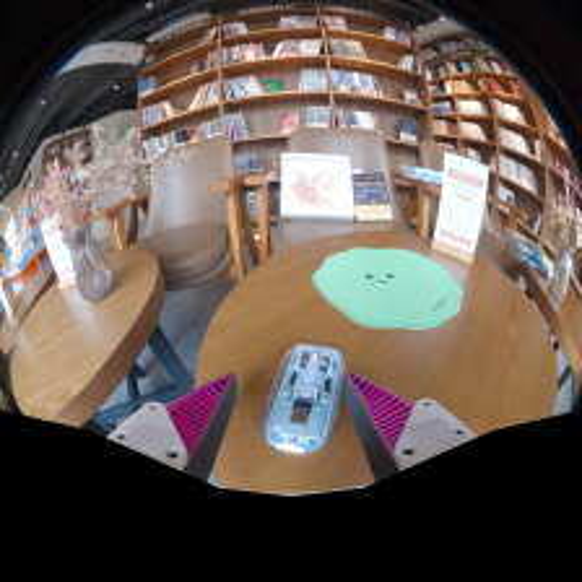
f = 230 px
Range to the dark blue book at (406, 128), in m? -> 1.430
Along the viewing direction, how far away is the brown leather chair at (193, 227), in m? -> 0.909
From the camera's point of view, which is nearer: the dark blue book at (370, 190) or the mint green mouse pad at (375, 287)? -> mint green mouse pad
